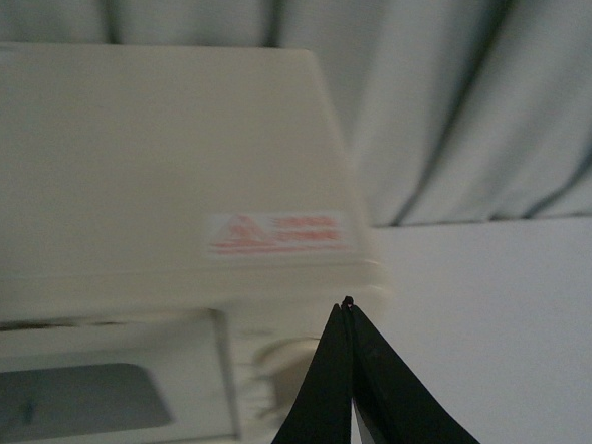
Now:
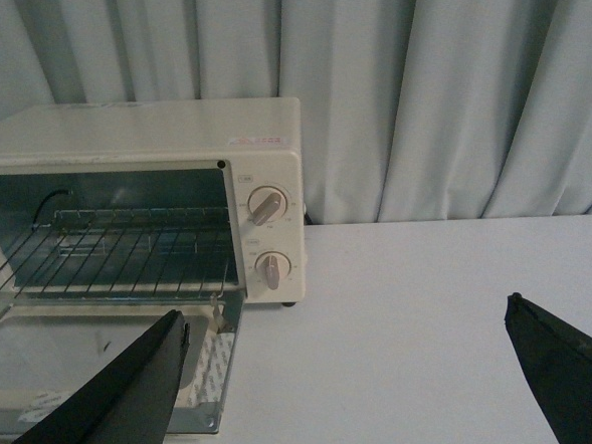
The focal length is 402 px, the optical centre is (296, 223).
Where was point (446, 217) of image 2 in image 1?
[487, 218]
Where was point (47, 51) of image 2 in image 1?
out of view
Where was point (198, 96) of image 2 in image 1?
[115, 39]
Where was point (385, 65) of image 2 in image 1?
[478, 0]
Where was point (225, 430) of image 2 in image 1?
out of view
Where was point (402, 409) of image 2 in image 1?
out of view
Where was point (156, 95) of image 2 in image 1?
[21, 33]
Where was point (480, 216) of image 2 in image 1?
[529, 215]
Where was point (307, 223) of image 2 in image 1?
hidden
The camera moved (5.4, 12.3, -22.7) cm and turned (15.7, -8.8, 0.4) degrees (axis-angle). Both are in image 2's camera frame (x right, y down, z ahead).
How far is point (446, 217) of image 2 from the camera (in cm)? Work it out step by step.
Same point in image 1: (487, 218)
Lens distortion: small
Without the rotation = (487, 218) rotated by (-15.7, 8.8, -0.4) degrees = (579, 334)
Disparity in x = 579 - 446 = 133 px
Pixels from centre = 579 - 296 = 283 px
Depth = (focal length × move right - pixels from centre × move ahead) / disparity = (402 × 5.4 - 283 × (-22.7)) / 133 = (2170.8 - (-6424.1)) / 133 = 8594.9 / 133 = 64.6 cm
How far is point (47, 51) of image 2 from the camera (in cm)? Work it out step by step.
Same point in image 1: out of view, so can't triangulate
Estimated depth ≈ 49.2 cm
